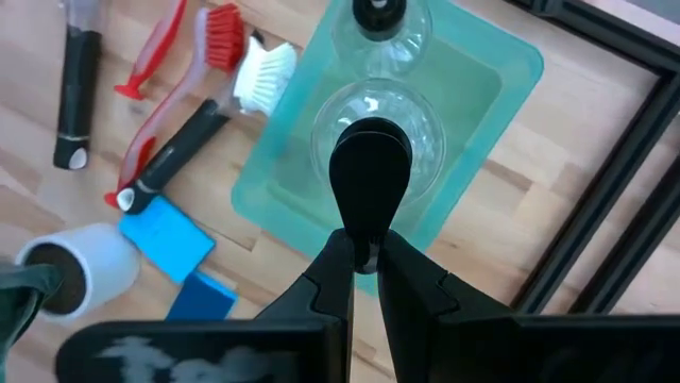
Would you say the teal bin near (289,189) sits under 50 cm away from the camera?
Yep
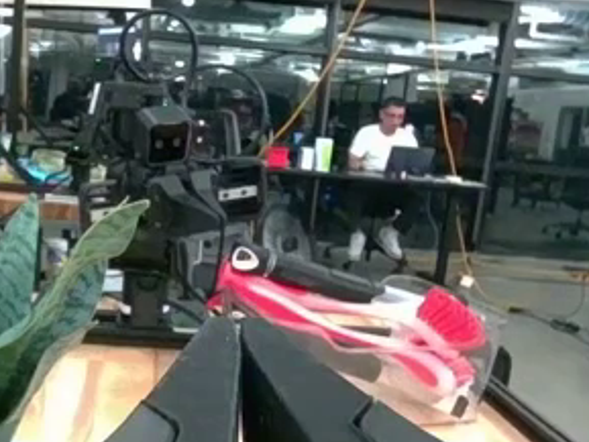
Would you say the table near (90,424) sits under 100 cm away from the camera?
Yep
